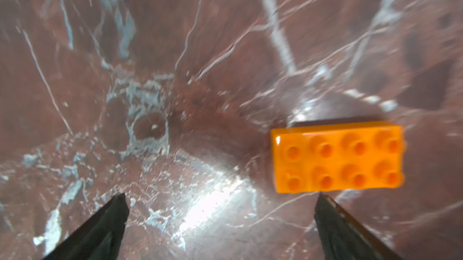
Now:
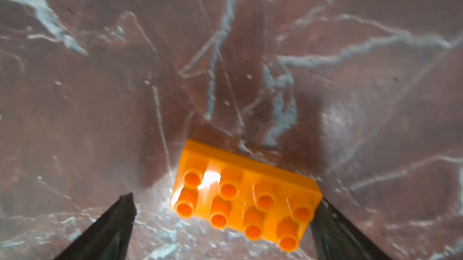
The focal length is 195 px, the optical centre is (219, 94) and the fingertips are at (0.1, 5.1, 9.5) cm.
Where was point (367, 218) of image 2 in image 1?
[223, 101]
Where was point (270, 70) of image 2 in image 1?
out of view
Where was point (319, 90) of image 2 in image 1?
out of view
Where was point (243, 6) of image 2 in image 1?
out of view
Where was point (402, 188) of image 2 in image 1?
[235, 64]
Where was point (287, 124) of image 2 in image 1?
[130, 33]
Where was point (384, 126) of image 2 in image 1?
[200, 15]
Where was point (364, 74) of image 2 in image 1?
out of view
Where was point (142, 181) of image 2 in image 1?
[36, 123]
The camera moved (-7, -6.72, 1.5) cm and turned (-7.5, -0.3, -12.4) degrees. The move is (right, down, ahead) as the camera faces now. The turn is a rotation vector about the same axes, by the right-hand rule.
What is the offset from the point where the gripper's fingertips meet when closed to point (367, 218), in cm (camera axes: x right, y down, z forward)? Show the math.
Match in image 1: (223, 101)
Lens distortion: small
Without the rotation = (223, 101) rotated by (7.5, 0.3, 12.4) degrees = (225, 76)
Parallax in x = 225 - 367 = -142 px
Pixels from centre = 225 - 219 = 6 px
Depth = (focal length * move right - pixels from centre * move ahead) / parallax = (195 * (-7) - 6 * 1.5) / (-142) = (-1365 - 9) / (-142) = -1374 / (-142) = 9.7 cm
Right of the camera: about 7.4 cm
Down from the camera: about 5.7 cm
From the fingertips = (right, down, depth) - fingertips = (7.4, 5.7, 9.7) - (0.1, 5.1, 9.5) = (7.3, 0.6, 0.2) cm
Between the fingers? no
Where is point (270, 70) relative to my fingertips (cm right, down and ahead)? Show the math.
Match in image 1: out of view, so can't triangulate
Estimated depth: about 8.3 cm
Right of the camera = (x - centre x) * depth / focal length = (270 - 219) * 8.3 / 195 = 2.2 cm
Down from the camera = (y - centre y) * depth / focal length = (70 - 94) * 8.3 / 195 = -1.0 cm
From the fingertips = (right, down, depth) - fingertips = (2.2, -1.0, 8.3) - (0.1, 5.1, 9.5) = (2.1, -6.1, -1.2) cm
Between the fingers? no
